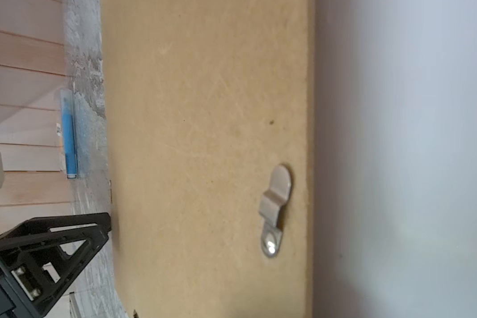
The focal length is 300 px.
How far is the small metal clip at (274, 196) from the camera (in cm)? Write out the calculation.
Actual span: about 2.4 cm
Edges: (264, 253), (281, 165)
Apparent span = sqrt((281 - 264)^2 + (253 - 165)^2) = 90 px
Depth = focal length * actual span / apparent span = 300 * 2.4 / 90 = 8.0 cm
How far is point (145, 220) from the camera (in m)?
0.191
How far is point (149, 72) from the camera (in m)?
0.158
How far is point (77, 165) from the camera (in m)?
0.494
